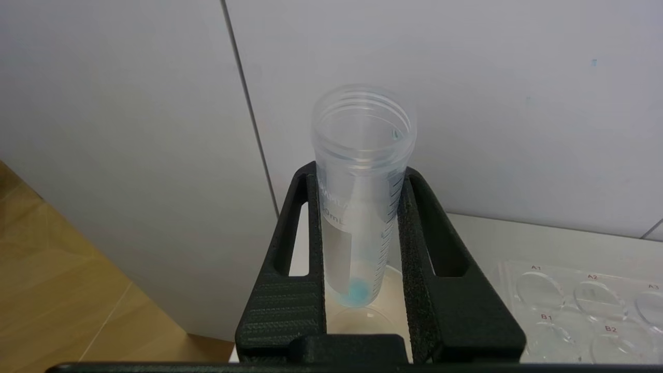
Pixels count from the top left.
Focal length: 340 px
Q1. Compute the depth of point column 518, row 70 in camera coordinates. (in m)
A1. 0.245 m

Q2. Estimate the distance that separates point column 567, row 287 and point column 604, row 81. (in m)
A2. 0.150 m

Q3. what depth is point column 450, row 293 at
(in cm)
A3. 7.4 cm

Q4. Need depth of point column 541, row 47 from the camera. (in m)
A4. 0.231 m

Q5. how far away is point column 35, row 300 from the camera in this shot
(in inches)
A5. 48.0 in

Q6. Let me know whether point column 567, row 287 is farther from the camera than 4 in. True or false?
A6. True

